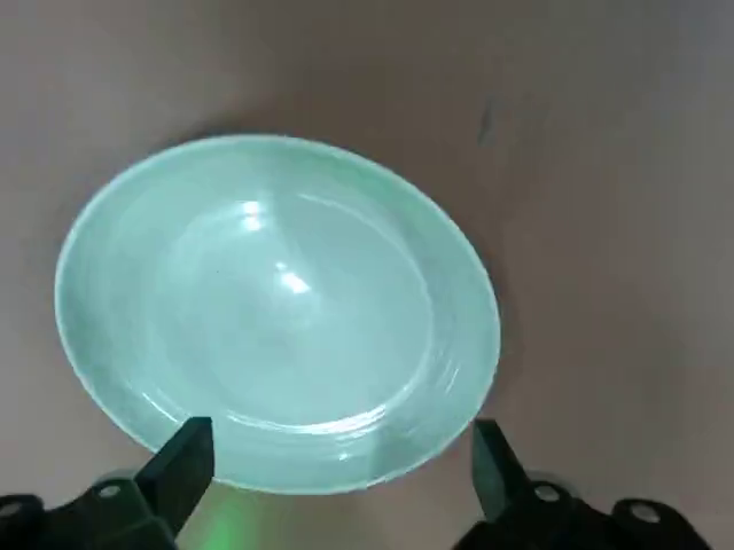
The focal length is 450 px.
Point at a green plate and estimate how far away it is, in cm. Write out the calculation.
Position in the image: (268, 285)
Endpoints: (77, 221), (479, 405)
Size in pixels = √((479 - 77)² + (405 - 221)²) = 442 px
True size ≈ 18.8 cm
Distance = focal length · true size / size in pixels = 450 · 18.8 / 442 = 19.1 cm
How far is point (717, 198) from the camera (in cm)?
18.0
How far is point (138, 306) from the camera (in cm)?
20.3
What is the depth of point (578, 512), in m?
0.092
